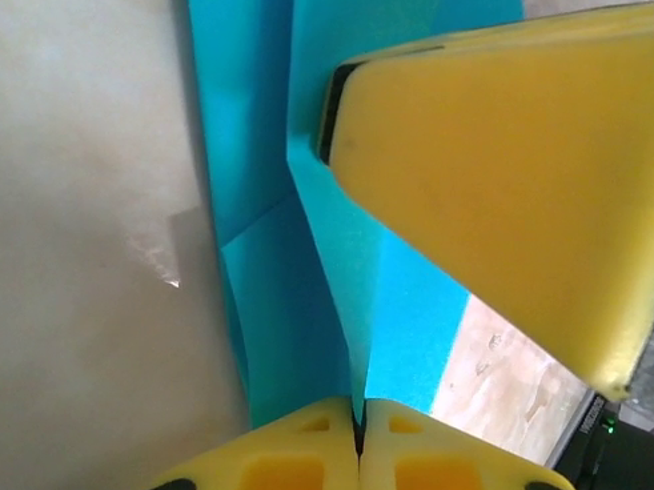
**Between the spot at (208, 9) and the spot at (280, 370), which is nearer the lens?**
the spot at (208, 9)

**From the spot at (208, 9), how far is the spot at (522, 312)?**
0.053 m

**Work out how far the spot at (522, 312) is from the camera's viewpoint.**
0.051 m

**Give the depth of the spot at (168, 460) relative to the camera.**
0.084 m

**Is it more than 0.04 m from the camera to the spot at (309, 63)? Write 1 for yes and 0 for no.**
1

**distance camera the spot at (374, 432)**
0.077 m

